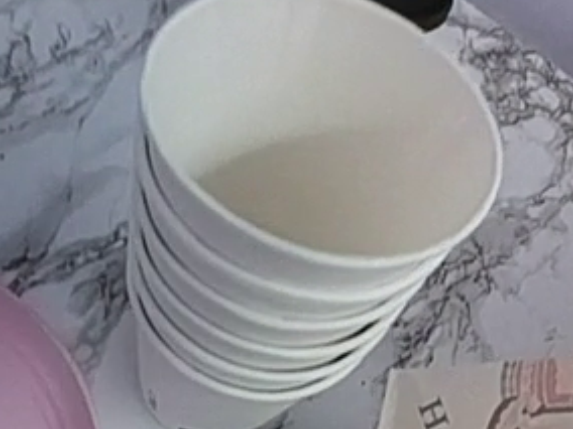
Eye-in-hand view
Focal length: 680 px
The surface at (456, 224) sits 6 in from the camera.
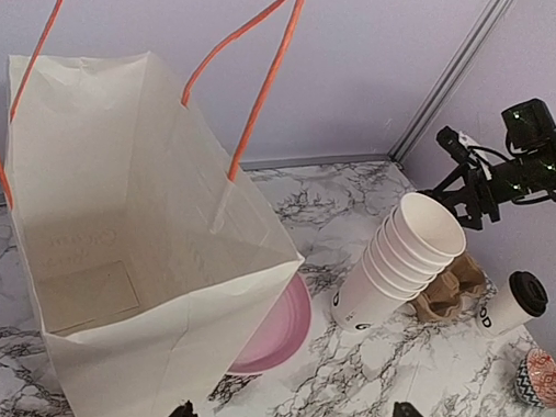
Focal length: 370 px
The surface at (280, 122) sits 25 in from the camera.
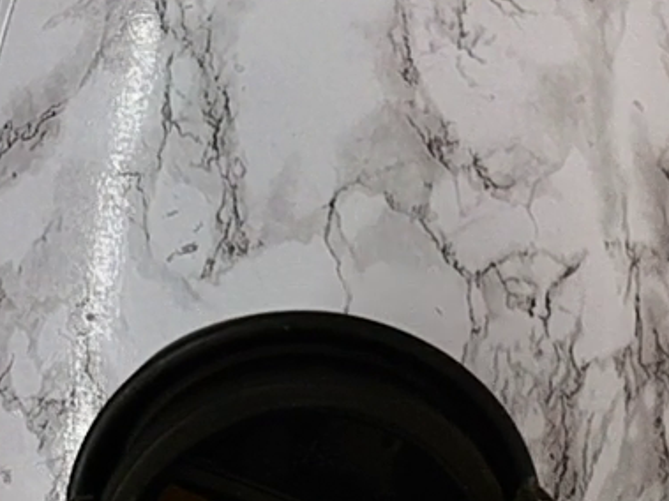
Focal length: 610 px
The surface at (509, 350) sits 9 in from the camera.
